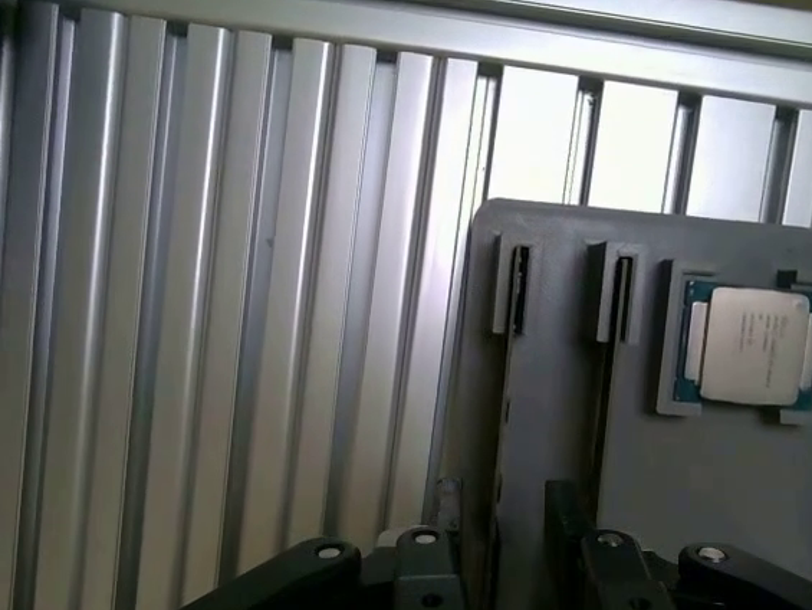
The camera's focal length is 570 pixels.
With the camera unmoved, the horizontal direction the silver processor chip must move in to be centred is left.
Vertical direction of the silver processor chip from the grey plastic holder plate at pixel 733,475 in the frame: up
